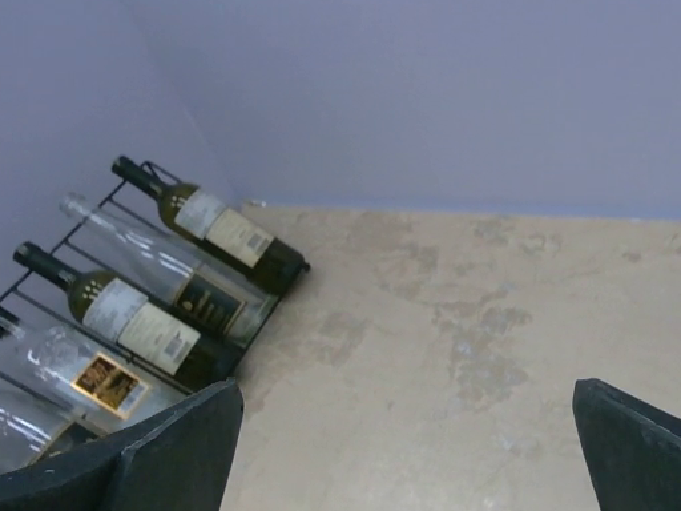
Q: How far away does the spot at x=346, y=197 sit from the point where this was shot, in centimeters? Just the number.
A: 98.5
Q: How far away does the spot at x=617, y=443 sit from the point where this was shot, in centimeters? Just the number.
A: 11.0
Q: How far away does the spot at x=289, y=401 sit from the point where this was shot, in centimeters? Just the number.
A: 72.6
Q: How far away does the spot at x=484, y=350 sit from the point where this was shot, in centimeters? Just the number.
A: 66.3
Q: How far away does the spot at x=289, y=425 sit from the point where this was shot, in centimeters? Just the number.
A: 70.1
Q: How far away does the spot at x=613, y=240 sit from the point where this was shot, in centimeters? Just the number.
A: 70.3
